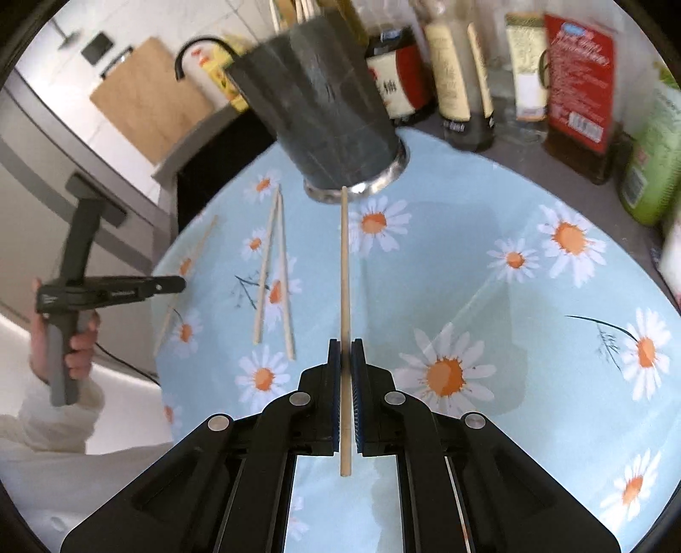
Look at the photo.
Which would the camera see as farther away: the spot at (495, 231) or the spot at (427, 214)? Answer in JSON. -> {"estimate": "spot at (427, 214)"}
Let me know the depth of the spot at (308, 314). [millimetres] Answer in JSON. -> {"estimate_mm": 200}
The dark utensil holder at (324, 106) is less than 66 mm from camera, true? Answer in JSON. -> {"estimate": false}
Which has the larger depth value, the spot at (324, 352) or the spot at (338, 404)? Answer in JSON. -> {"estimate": "spot at (324, 352)"}
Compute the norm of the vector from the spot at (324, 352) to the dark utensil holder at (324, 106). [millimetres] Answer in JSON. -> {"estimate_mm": 177}
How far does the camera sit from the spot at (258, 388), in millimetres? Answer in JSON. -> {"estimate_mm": 188}
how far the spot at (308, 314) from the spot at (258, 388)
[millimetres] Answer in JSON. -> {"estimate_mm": 72}
